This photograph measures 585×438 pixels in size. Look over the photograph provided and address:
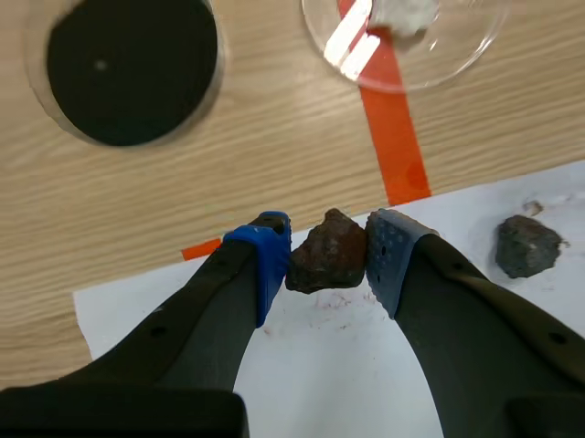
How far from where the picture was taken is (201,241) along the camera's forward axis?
0.175m

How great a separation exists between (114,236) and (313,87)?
0.397 ft

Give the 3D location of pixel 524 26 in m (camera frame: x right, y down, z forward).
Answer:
(0.105, -0.092, 0.164)

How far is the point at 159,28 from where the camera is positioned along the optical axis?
16.7cm

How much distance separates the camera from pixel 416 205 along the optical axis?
17.0 centimetres

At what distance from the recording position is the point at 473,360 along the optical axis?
0.275 feet

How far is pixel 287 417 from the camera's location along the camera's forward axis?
17.8cm

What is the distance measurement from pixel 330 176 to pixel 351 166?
0.011 meters

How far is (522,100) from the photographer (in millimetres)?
166

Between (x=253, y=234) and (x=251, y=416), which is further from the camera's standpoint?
(x=251, y=416)

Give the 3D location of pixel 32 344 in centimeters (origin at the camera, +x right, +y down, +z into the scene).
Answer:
(-13.4, 6.1, 18.0)

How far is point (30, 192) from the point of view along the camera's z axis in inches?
6.95

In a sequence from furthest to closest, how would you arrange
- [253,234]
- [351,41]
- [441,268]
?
[351,41] → [253,234] → [441,268]

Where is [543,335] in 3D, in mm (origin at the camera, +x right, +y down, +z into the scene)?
(48, 22, 70)

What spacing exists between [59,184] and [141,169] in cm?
4.2

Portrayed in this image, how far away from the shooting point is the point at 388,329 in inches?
6.82

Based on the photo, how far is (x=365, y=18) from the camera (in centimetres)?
16.5

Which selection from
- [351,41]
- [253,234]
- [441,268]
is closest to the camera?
[441,268]

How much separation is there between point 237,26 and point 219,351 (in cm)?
14.8

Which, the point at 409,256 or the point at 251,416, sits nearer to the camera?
the point at 409,256

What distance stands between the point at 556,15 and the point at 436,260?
0.147 metres

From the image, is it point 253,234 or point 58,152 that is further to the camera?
point 58,152
